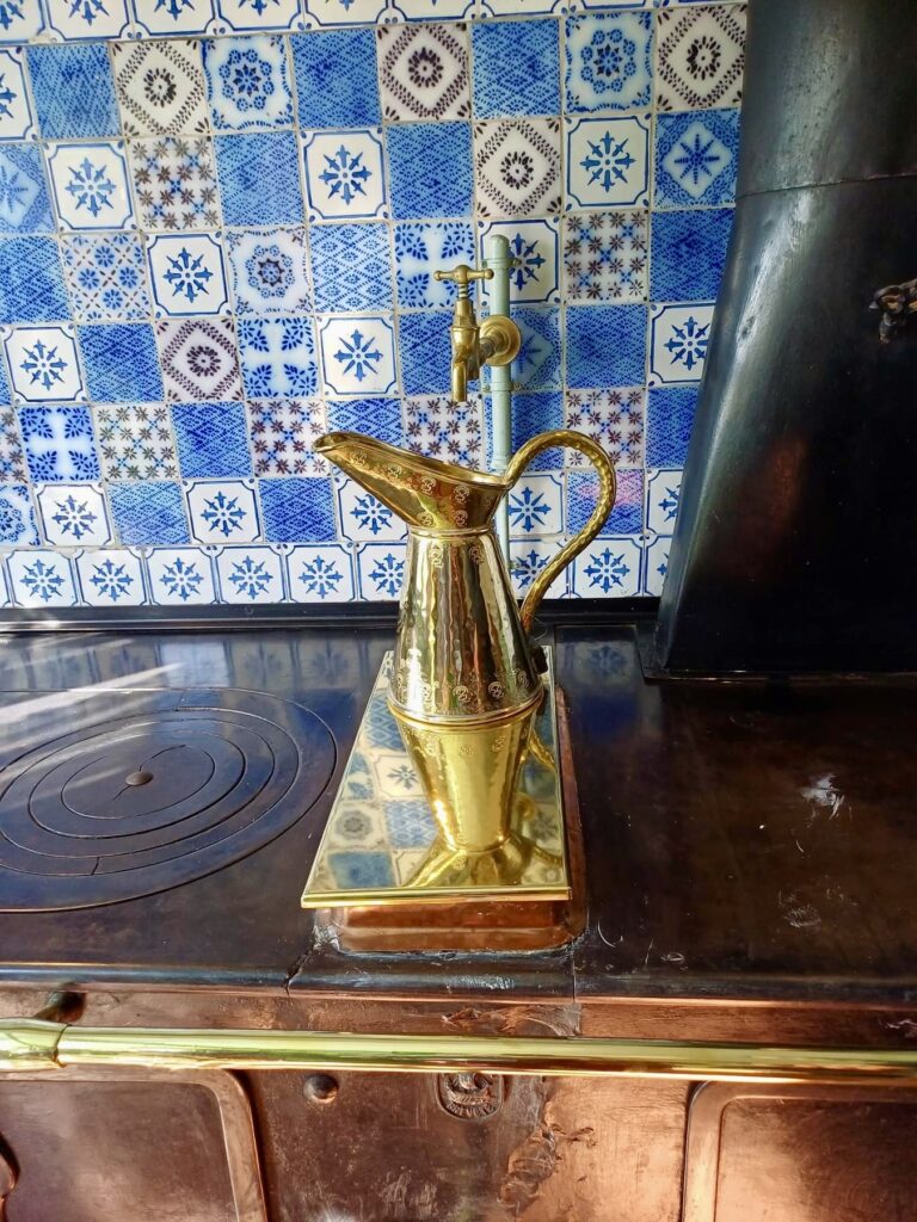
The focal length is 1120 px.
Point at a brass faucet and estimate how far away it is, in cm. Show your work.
Location: (474, 334)
Endpoints: (466, 263), (466, 401)
Size in pixels = 401 - 263 = 138 px
Physical size: about 17.8 cm
Distance from the camera = focal length * physical size / size in pixels = 1120 * 17.8 / 138 = 144.5 cm
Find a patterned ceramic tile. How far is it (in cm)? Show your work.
Location: (517, 166)
Endpoints: (514, 215), (521, 118)
Size in pixels = sqrt((521 - 514)^2 + (215 - 118)^2) = 97 px
Physical size: about 13.2 cm
Distance from the camera = focal length * physical size / size in pixels = 1120 * 13.2 / 97 = 152.4 cm
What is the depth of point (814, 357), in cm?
136.9
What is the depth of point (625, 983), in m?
1.015
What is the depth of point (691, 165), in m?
1.518
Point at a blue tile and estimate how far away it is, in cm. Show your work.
Location: (336, 84)
Endpoints: (328, 32), (345, 125)
Size in pixels = sqrt((345 - 328)^2 + (125 - 32)^2) = 95 px
Physical size: about 12.8 cm
Distance from the camera = focal length * physical size / size in pixels = 1120 * 12.8 / 95 = 150.9 cm
